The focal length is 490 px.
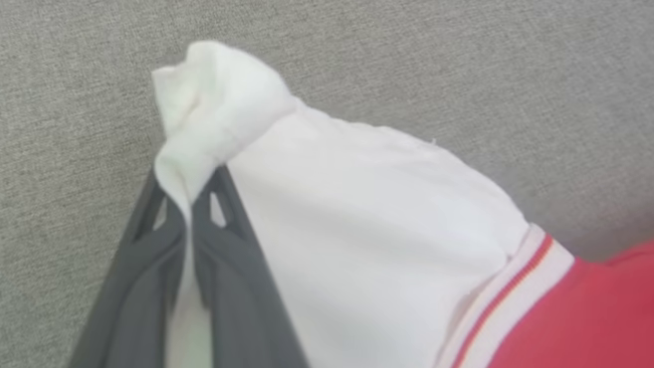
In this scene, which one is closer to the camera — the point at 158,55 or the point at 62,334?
the point at 62,334

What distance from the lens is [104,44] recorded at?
0.638 feet

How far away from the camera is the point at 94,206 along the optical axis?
0.174 m

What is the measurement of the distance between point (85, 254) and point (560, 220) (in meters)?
0.197

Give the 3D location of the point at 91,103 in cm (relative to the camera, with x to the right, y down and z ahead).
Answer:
(-9.6, -3.2, 18.5)

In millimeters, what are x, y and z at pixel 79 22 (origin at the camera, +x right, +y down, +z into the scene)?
(-109, -72, 195)

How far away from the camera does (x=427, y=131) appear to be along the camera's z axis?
22.8 centimetres

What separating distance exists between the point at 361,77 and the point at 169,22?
91 millimetres

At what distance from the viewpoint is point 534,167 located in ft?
0.787

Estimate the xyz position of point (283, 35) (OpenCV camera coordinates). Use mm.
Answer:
(-19, -69, 222)

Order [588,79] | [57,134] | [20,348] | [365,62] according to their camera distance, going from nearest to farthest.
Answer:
1. [20,348]
2. [57,134]
3. [365,62]
4. [588,79]

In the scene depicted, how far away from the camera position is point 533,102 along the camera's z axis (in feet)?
0.822

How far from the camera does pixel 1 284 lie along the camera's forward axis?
0.517 feet

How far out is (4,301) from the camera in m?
0.157

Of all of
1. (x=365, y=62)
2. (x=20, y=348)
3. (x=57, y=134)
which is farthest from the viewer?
(x=365, y=62)

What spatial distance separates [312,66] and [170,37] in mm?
65

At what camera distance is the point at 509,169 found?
235 millimetres

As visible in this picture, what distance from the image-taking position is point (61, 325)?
16.1 centimetres

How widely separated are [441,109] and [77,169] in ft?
0.524

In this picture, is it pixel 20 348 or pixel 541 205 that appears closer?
pixel 20 348

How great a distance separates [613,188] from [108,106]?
22.6 centimetres

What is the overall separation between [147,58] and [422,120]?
0.124 m

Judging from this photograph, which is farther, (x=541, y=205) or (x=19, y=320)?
(x=541, y=205)
